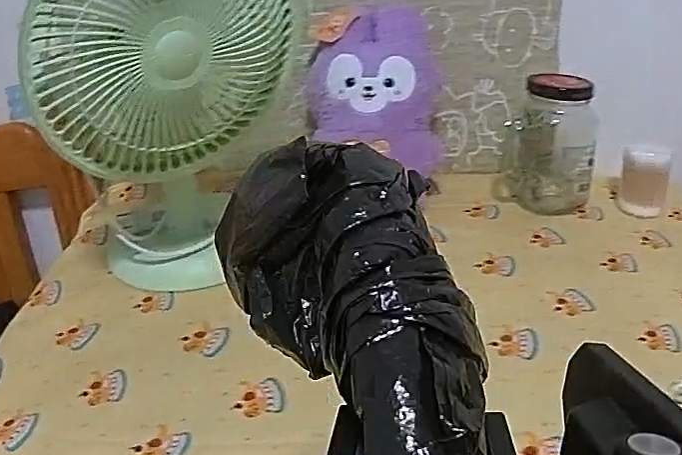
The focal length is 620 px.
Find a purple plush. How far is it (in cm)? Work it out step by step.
Location: (369, 83)
Edges: (307, 91), (438, 90)
Apparent size = √((438 - 307)² + (91 - 90)²) = 131 px
Actual size ≈ 14.0 cm
Depth = focal length × actual size / apparent size = 620 × 14.0 / 131 = 66.3 cm
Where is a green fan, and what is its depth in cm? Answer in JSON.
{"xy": [159, 25], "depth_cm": 37.2}
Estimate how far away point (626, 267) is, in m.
0.563
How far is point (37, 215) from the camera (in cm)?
71.9
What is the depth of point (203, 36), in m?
0.393
